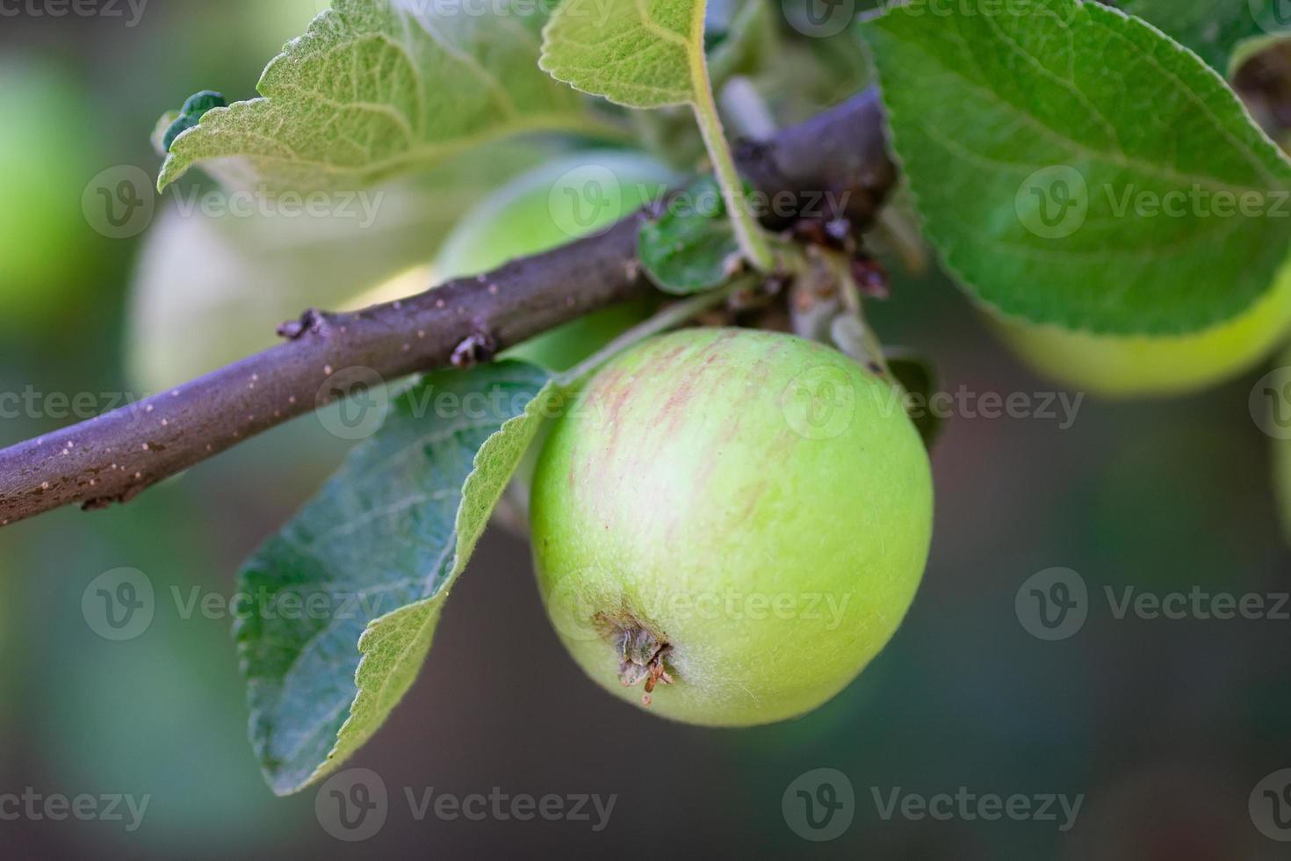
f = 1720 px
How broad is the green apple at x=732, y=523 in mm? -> 53 mm.
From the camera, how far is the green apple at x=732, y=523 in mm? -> 211 mm.
